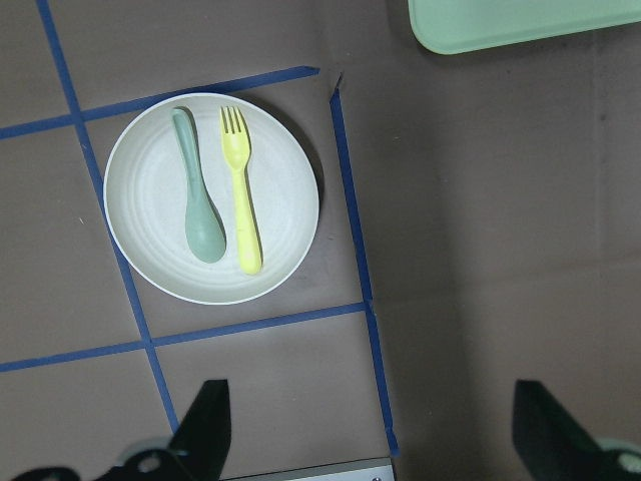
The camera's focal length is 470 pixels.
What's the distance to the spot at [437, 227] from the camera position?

Approximately 0.472 meters.

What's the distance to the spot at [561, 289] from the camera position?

Approximately 0.489 meters.

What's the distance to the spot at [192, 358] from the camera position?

Approximately 0.515 meters.

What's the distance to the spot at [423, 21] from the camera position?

Approximately 0.418 meters.

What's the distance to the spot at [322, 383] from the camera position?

Approximately 0.523 meters.

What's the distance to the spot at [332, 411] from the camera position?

Approximately 0.533 meters.

